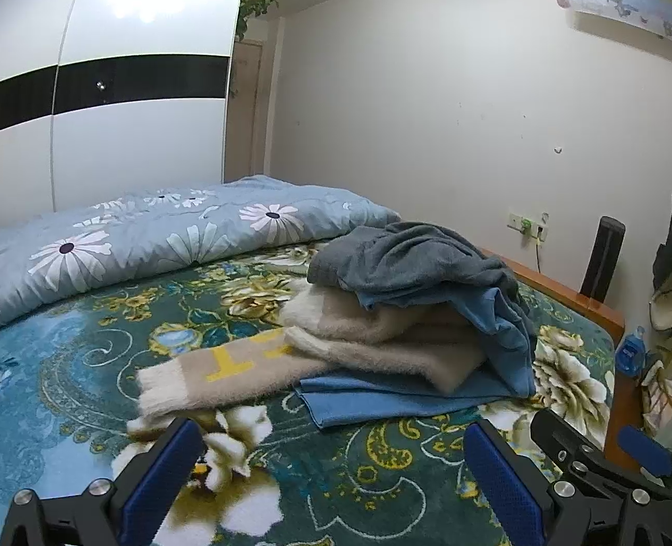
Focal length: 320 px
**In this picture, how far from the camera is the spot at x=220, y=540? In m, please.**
0.147 meters

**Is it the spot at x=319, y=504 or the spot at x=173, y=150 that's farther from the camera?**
The spot at x=173, y=150

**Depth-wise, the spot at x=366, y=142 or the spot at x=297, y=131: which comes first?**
The spot at x=366, y=142

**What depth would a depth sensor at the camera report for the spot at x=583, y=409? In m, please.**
0.295 meters

